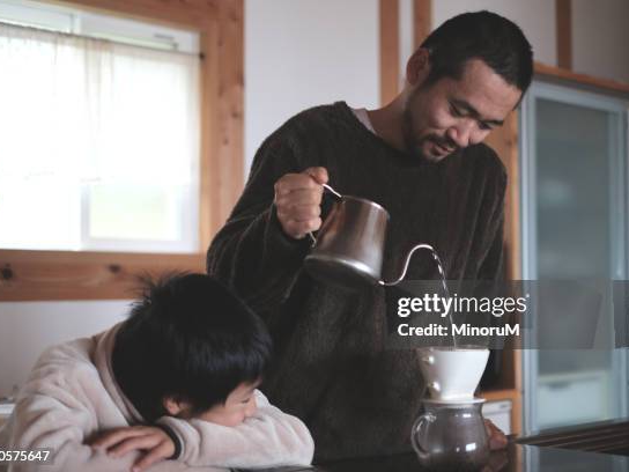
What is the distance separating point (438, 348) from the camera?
3.30 feet

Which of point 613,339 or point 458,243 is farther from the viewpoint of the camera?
point 613,339

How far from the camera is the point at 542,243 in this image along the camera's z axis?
3.63m

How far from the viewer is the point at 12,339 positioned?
8.07 ft

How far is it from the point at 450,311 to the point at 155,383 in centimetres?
61

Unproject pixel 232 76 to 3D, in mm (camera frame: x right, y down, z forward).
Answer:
(-294, -574, 2951)

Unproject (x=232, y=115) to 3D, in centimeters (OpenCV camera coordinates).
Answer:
(-29, -43, 294)

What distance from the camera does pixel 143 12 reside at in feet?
9.02

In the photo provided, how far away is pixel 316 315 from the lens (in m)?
1.34

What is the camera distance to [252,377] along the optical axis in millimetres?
1046

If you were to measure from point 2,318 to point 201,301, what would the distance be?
5.31ft

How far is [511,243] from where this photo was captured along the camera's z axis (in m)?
3.29

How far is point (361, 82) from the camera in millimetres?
3317

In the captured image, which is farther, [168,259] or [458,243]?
[168,259]

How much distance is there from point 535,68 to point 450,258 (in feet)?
6.88

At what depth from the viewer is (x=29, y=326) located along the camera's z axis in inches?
98.1

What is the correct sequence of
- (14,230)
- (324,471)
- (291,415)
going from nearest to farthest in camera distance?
(324,471) < (291,415) < (14,230)

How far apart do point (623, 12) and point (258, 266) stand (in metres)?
3.99

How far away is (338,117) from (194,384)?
0.62m

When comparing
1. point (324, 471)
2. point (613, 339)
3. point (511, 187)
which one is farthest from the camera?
point (511, 187)

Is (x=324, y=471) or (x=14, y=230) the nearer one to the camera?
(x=324, y=471)

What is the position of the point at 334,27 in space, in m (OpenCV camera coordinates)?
(0.08, -0.83, 3.26)

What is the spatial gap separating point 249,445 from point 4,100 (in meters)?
1.93
